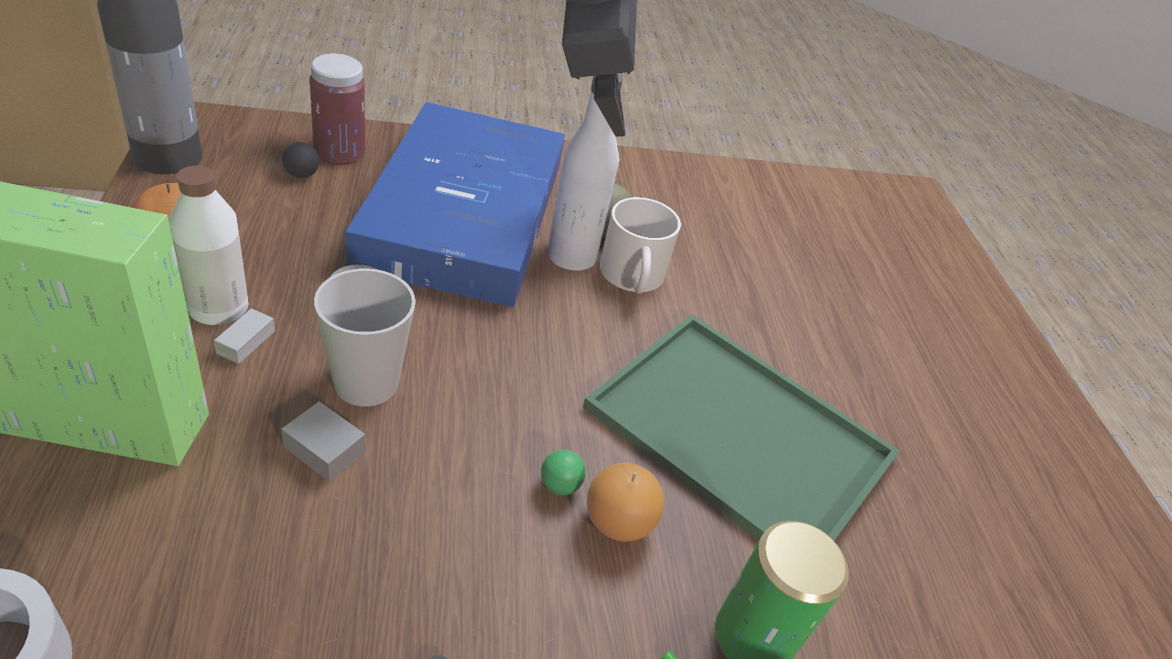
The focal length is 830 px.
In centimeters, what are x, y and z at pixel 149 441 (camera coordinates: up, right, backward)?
(-9.1, -35.5, -67.9)

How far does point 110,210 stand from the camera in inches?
23.06

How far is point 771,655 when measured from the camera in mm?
626

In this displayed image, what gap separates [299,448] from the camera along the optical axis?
28.04 inches

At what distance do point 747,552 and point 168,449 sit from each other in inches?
19.54

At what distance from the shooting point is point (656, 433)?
812 mm

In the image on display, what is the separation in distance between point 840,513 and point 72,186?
5.992 ft

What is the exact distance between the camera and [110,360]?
61.6cm

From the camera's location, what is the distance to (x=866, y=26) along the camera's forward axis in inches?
135.78

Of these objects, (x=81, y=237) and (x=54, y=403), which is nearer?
(x=81, y=237)

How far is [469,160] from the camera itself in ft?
3.315

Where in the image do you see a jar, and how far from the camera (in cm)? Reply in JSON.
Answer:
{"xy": [338, 108], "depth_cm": 98.9}

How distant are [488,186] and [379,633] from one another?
53.2 cm

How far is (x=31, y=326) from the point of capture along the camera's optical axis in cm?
60.0

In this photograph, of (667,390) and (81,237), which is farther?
(667,390)

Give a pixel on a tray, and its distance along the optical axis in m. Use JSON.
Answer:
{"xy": [742, 432], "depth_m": 0.832}

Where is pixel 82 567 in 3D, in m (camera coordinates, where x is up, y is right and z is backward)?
(-0.178, -0.376, -0.623)

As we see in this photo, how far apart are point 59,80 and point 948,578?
72.20 inches

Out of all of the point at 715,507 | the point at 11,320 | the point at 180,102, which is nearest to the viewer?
the point at 11,320
